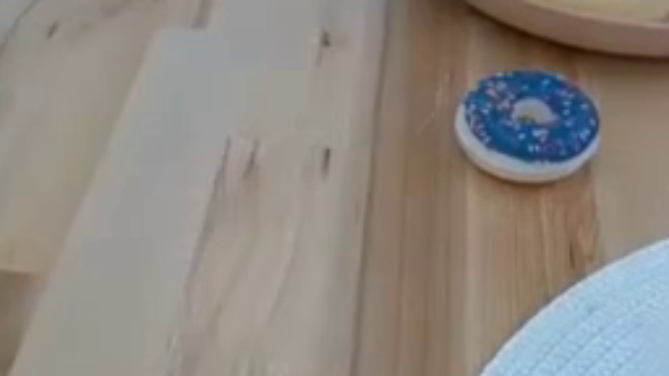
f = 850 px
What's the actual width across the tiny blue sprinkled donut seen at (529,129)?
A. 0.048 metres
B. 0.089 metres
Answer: A
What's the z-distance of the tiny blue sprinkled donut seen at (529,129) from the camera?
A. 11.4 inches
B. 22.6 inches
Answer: A
